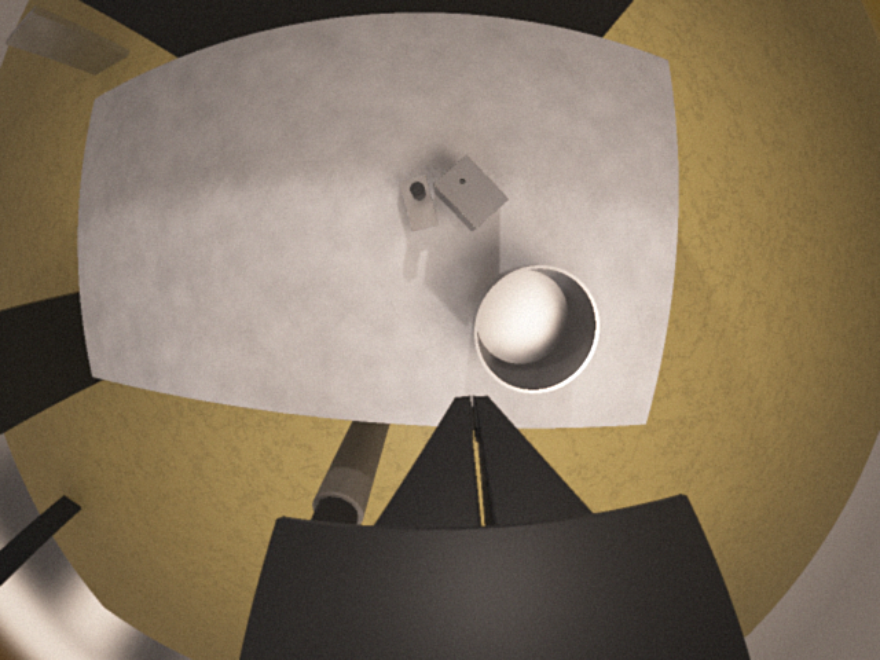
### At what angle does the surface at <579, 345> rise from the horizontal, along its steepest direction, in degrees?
87°

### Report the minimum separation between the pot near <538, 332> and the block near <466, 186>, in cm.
5.9 cm

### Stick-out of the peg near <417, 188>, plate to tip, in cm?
3.6 cm

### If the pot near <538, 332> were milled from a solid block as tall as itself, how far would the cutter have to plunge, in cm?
7.9 cm

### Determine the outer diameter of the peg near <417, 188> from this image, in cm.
1.7 cm

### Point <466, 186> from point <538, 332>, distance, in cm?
21.3 cm

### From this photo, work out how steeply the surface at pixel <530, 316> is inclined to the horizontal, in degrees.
0°

